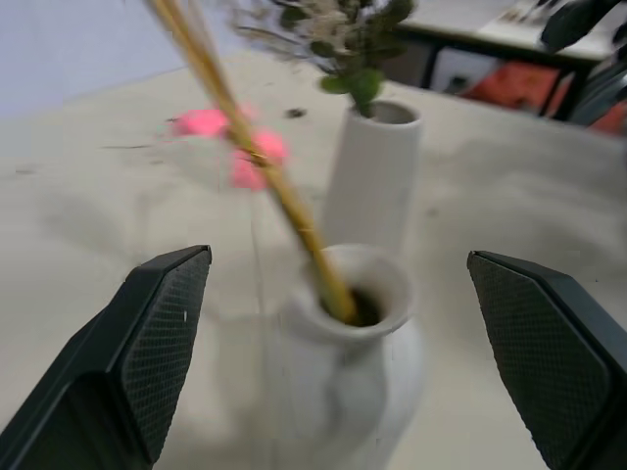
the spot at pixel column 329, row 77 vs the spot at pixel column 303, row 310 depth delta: 12.7cm
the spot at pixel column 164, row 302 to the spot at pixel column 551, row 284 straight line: 7.3cm
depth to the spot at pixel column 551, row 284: 7.3cm
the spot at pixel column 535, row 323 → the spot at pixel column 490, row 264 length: 2.3cm
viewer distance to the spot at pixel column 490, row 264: 9.5cm
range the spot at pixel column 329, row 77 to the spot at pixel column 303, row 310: 19.0cm
